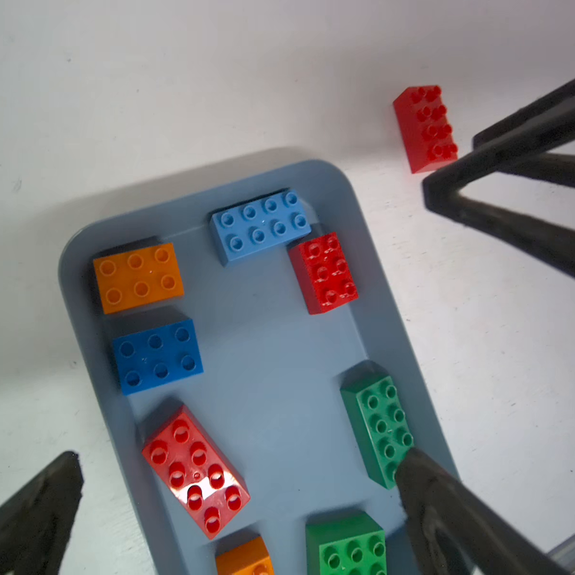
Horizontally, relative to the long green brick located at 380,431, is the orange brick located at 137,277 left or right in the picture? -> Left
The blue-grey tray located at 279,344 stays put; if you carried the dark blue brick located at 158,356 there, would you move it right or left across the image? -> Right
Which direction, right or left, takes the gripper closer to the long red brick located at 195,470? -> Left
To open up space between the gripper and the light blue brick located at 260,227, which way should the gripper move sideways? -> Left
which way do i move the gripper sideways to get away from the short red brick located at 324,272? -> Left
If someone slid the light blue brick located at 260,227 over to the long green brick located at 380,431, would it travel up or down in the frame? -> Down
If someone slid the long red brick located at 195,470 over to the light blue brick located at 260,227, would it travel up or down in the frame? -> Up
